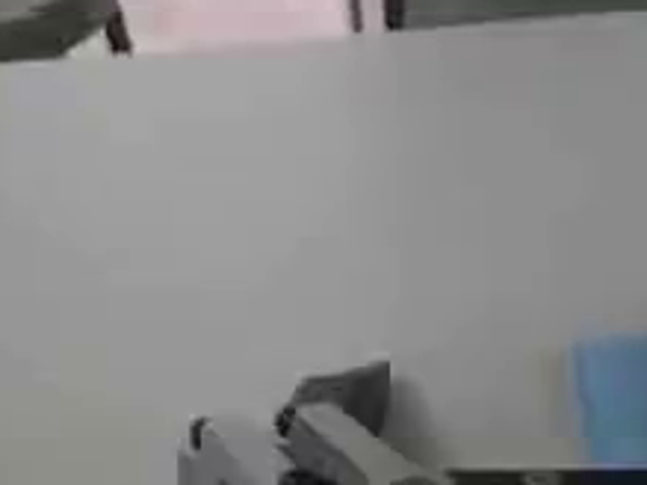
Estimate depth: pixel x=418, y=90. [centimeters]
approximately 34.9 cm
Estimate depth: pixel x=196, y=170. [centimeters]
approximately 31.8 cm
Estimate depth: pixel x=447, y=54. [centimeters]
approximately 36.9 cm
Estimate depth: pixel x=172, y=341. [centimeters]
approximately 25.6 cm
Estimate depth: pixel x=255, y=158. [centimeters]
approximately 32.2 cm
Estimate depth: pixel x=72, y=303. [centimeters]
approximately 27.2 cm
